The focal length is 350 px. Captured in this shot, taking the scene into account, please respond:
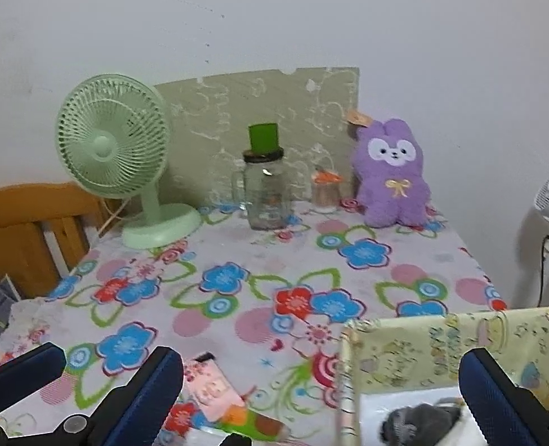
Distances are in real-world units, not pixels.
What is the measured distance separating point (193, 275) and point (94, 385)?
236 millimetres

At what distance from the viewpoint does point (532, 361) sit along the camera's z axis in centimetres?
23.2

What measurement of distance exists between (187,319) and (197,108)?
45.3cm

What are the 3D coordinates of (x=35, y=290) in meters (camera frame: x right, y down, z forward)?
(-0.769, 0.188, 0.900)

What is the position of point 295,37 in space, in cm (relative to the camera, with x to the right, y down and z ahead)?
(3.0, -36.8, 61.7)

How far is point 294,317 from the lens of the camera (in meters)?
0.41

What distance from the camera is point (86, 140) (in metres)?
0.49

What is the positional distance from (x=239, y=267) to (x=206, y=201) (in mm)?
296

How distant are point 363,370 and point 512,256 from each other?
2.455 ft

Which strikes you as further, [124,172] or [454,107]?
[454,107]

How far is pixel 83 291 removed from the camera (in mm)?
510

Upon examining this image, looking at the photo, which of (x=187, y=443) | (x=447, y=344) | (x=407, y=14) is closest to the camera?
(x=187, y=443)

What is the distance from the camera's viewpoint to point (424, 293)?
42.3cm

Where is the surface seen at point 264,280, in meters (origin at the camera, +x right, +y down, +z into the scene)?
(-0.014, 0.082, 0.490)

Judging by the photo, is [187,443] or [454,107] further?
[454,107]

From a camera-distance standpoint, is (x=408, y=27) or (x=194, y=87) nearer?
(x=408, y=27)

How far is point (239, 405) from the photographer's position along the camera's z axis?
29.3 centimetres

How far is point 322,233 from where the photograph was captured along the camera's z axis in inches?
23.71

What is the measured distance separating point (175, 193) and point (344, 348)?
2.080 ft

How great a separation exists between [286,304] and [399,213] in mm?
286

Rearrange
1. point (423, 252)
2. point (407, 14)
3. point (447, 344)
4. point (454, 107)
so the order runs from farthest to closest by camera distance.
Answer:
point (454, 107) > point (407, 14) > point (423, 252) > point (447, 344)

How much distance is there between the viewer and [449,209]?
733mm

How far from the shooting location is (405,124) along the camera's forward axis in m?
0.65
